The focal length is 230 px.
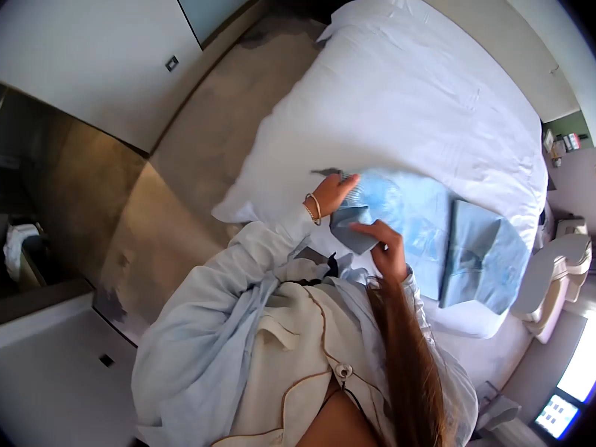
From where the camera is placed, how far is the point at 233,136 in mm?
1375

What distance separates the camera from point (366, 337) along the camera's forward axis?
23.5cm

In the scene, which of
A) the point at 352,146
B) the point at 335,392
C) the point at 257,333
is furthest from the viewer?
the point at 352,146

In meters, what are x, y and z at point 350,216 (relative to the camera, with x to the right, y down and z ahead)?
(0.104, -0.013, 0.448)

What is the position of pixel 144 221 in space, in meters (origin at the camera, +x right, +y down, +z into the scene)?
(-1.035, -0.011, 1.297)

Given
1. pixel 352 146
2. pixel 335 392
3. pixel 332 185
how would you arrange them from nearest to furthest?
pixel 335 392, pixel 332 185, pixel 352 146

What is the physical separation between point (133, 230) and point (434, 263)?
1.78 meters

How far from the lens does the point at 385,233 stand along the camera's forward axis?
366 millimetres

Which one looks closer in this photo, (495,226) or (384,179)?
(384,179)

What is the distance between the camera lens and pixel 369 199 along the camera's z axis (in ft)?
1.47

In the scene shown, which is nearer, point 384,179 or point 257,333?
point 257,333

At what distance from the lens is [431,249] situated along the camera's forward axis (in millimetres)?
794

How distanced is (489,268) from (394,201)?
83.5 cm

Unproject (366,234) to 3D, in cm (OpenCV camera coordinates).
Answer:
(12.0, 2.0, 38.5)

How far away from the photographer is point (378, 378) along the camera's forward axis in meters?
0.18

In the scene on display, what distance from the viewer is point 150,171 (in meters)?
1.30

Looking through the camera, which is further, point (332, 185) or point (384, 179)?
point (384, 179)

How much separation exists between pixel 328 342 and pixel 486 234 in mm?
1062

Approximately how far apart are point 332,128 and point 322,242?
454mm

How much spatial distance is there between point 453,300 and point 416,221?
0.52m

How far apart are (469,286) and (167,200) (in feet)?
5.86

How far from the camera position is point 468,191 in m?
0.83

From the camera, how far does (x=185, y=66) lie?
1.03 m
